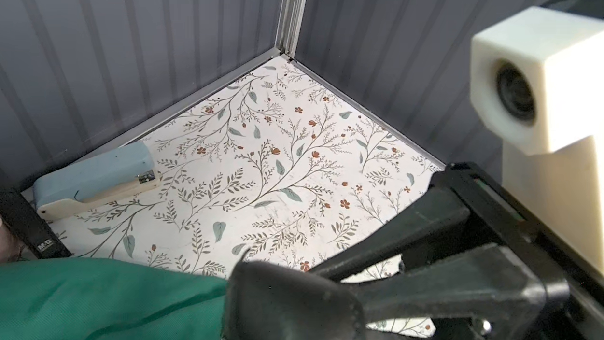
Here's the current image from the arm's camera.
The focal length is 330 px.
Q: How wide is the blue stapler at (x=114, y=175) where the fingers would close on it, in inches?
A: About 2.4 inches, judging by the image.
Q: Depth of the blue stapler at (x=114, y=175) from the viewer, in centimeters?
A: Maybe 43.7 centimeters.
